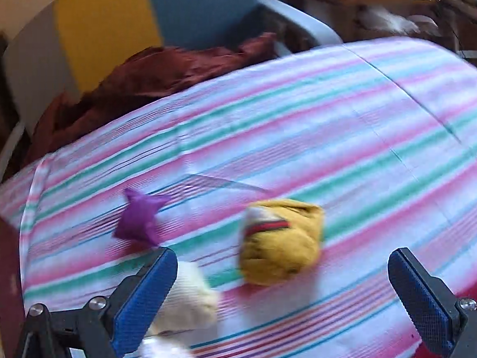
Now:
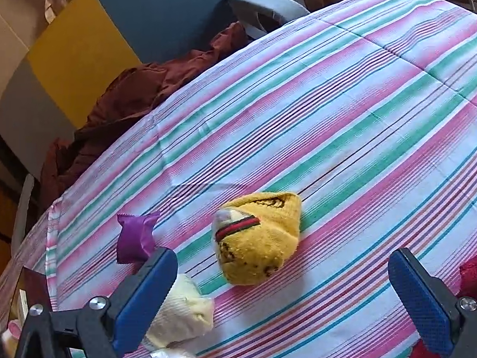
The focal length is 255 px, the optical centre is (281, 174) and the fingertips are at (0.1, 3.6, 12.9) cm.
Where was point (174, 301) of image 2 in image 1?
[185, 289]
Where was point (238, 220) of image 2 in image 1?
[271, 220]
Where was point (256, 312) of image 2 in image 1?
[263, 313]
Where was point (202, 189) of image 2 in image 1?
[220, 184]
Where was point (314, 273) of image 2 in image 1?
[326, 284]
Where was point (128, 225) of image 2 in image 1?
[136, 202]
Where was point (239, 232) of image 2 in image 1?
[272, 232]
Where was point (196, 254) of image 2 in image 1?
[204, 246]
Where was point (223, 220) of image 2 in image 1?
[257, 217]
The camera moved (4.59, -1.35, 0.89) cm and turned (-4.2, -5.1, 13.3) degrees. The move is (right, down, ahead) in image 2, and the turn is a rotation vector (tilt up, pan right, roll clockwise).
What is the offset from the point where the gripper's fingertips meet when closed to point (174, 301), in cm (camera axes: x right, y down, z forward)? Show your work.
Match in image 1: (185, 289)
Lens distortion: too large to triangulate
Depth by eye: about 16.2 cm
Right of the camera: about -8.1 cm
Down from the camera: about 9.6 cm
From the fingertips = (right, down, depth) - fingertips = (-8.1, 9.6, 16.2) - (0.1, 3.6, 12.9) = (-8.2, 6.0, 3.3) cm
Would closing now pinch that exact spot? no
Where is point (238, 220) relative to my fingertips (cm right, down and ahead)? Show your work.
Match in image 1: (271, 220)
Lens distortion: small
With the camera's turn undone = (271, 220) rotated by (4.2, 5.1, -13.3) degrees = (302, 200)
Parallax in x = 302 - 238 = 64 px
Pixels from centre = 302 - 281 = 21 px
Depth = (focal length * move right - pixels from centre * move ahead) / parallax = (255 * 4.59 - 21 * 0.89) / 64 = (1170.45 - 18.69) / 64 = 1151.76 / 64 = 18.0 cm
Right of the camera: about -3.2 cm
Down from the camera: about 3.3 cm
From the fingertips = (right, down, depth) - fingertips = (-3.2, 3.3, 18.0) - (0.1, 3.6, 12.9) = (-3.3, -0.3, 5.1) cm
Would closing now pinch that exact spot? no
